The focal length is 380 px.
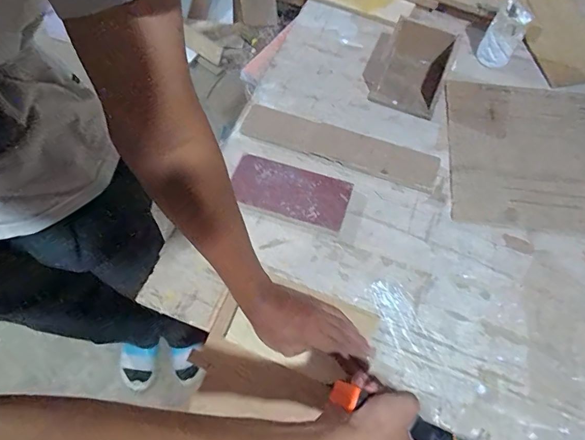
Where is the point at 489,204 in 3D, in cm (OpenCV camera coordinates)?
(32.0, -2.5, 61.3)

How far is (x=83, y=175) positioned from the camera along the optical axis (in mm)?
457

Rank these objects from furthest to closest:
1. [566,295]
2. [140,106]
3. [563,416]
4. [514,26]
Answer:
[514,26] > [566,295] > [563,416] > [140,106]

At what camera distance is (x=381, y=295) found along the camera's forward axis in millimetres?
563

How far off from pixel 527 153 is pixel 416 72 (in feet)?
0.819

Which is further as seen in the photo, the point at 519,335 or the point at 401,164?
the point at 401,164

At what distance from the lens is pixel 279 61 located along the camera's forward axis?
0.747 meters

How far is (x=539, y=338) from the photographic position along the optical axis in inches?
20.80

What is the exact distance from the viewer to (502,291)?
556mm

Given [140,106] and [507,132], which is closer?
[140,106]

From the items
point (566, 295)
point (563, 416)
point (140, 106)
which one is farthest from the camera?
point (566, 295)

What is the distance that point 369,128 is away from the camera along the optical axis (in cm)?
67.0

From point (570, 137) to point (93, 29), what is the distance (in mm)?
748

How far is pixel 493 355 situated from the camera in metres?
0.524

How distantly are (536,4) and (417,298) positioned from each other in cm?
65.1

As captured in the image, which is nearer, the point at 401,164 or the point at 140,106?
the point at 140,106

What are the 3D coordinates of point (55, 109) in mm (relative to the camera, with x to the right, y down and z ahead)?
(-265, -125, 432)

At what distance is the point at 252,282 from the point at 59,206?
239 millimetres

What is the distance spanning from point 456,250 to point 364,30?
0.490m

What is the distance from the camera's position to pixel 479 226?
59.9 centimetres

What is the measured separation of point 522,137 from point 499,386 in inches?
16.61

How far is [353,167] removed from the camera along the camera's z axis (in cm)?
64.6

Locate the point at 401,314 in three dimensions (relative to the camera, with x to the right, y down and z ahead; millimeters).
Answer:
(155, 132, 550)
